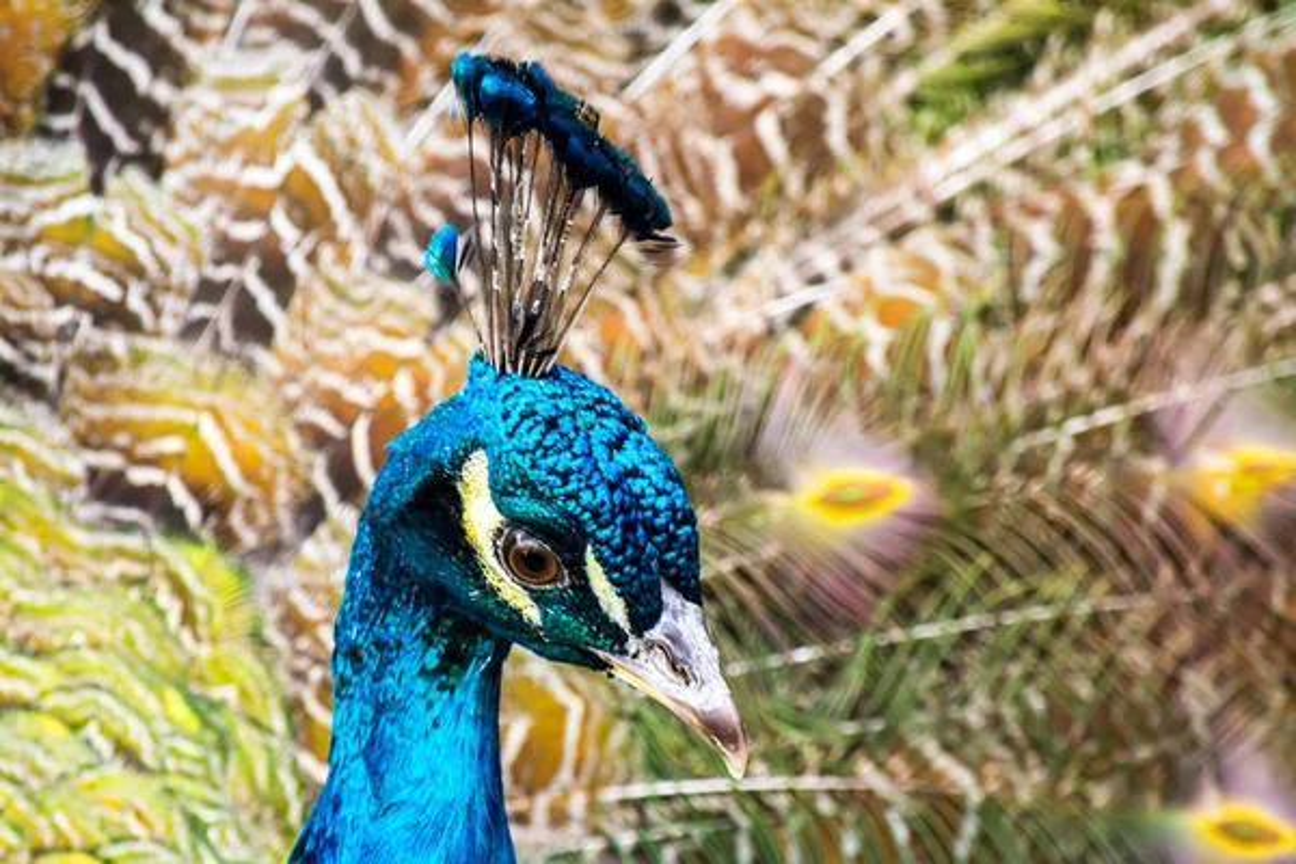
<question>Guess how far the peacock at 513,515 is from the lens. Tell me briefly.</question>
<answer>Estimated at 40.8 cm.</answer>
